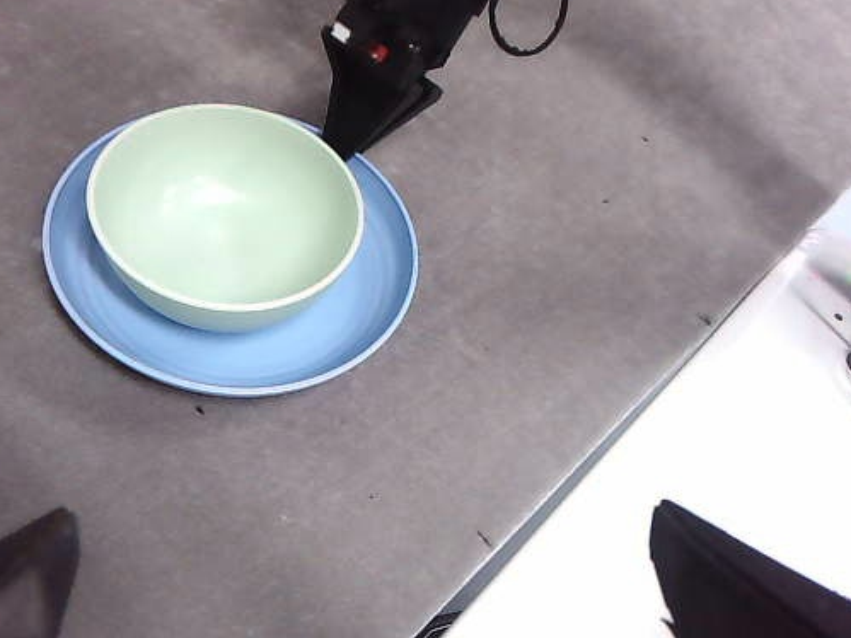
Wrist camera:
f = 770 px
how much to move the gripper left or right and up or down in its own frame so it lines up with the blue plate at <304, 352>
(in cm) 3.5 cm to the left, 8.2 cm down
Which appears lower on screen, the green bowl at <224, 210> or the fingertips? the fingertips
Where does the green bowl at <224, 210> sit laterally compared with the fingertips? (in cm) 8.7 cm to the left
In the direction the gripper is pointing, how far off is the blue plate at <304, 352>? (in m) 0.285 m
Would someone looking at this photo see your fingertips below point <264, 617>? no
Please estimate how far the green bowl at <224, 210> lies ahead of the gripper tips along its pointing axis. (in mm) 356 mm
